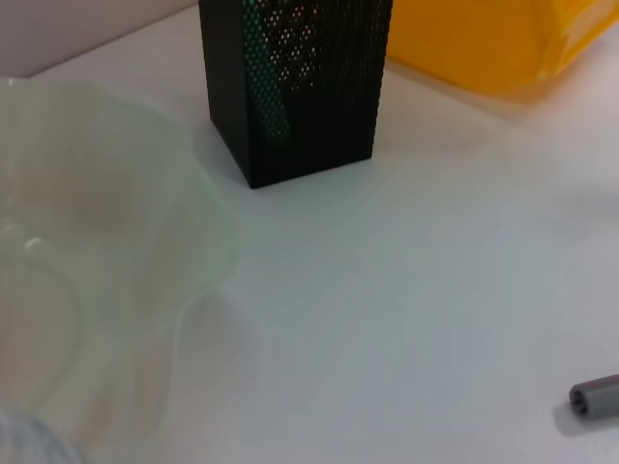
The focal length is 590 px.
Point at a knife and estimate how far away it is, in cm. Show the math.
Pixel: (595, 396)
Opposite edges: (592, 380), (598, 418)
Apparent size = sqrt((598 - 592)^2 + (418 - 380)^2) = 38 px
Physical size ≈ 1.3 cm
Distance from the camera = focal length * physical size / apparent size = 590 * 1.3 / 38 = 20.2 cm
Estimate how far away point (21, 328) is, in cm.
23.4
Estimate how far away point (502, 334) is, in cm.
23.9
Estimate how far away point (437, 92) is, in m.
0.364
